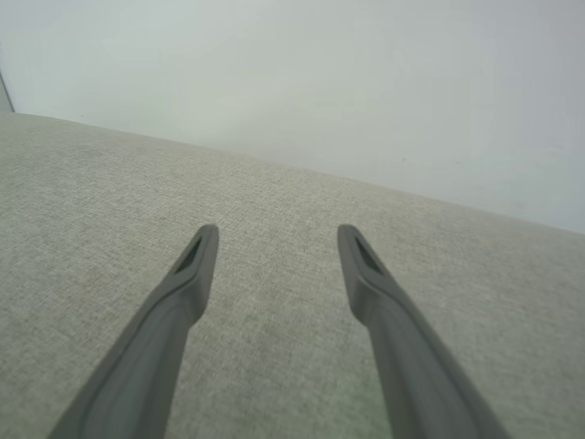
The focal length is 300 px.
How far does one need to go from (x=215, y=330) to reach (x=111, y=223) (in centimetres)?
10.2

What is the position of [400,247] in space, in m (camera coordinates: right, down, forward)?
(0.064, 0.017, 0.181)

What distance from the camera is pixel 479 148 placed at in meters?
0.41

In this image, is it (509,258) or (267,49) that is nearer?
(509,258)

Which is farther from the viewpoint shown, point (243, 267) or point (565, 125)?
point (565, 125)

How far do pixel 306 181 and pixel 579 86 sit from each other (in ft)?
1.14

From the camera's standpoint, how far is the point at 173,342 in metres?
0.07

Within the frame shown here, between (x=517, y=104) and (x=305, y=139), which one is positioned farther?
(x=305, y=139)

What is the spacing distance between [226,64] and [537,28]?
408 millimetres

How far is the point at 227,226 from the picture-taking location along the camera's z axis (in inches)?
7.04

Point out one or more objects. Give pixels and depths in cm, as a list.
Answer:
- pale wall (312, 74): 43.4 cm

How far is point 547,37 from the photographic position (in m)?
0.33

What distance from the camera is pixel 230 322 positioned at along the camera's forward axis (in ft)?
0.39

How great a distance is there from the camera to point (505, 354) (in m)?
0.12

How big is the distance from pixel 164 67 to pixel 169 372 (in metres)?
0.58

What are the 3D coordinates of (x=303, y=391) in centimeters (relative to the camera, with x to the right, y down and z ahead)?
(0.3, 5.8, 10.0)

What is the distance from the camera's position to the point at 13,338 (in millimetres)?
102

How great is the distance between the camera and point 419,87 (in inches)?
15.62
